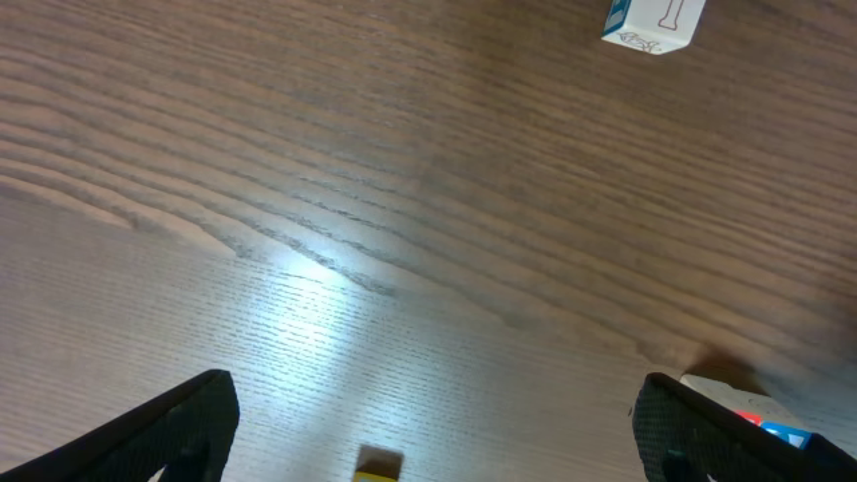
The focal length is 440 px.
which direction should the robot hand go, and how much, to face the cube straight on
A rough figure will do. 4 inches right; 3 inches up.
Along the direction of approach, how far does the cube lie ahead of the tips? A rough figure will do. About 5 inches.
